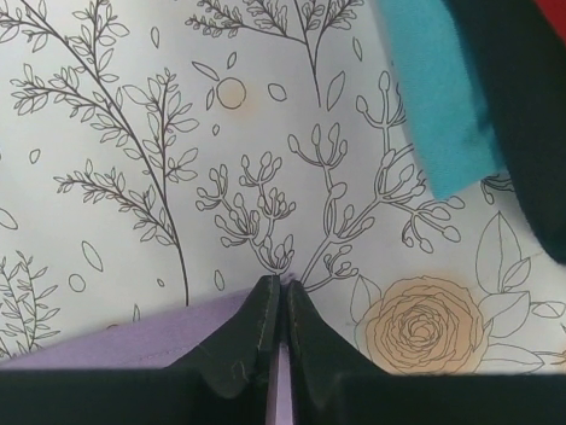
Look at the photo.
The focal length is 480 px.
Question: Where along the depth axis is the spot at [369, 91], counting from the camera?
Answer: 140 mm

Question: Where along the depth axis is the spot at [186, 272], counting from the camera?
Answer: 154 mm

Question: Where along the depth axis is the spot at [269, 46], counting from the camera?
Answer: 141 mm

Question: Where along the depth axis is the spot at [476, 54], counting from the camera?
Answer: 117 mm

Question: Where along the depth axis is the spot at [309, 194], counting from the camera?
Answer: 147 mm

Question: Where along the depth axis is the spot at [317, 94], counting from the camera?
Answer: 142 mm

